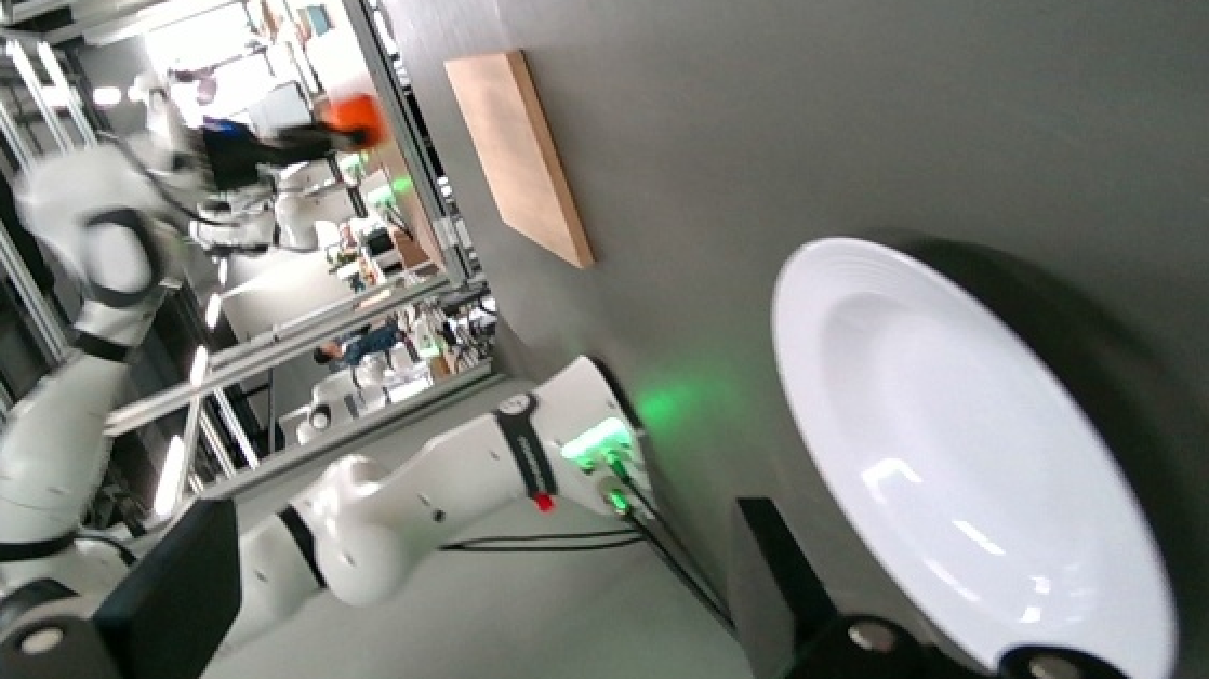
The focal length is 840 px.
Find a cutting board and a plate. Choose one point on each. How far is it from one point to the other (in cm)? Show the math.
Cutting board: at (496, 87), depth ~ 91.9 cm
Plate: at (972, 474), depth ~ 39.1 cm
Offset across the image ~ 36.3 cm
Depth offset = 91.9 - 39.1 = 52.8 cm
Distance = sqrt(offset across the image**2 + depth offset**2) = sqrt(36.3**2 + 52.8**2) = 64.1 cm
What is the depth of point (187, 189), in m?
0.657
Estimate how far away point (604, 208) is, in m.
0.780
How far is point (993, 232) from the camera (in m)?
0.328
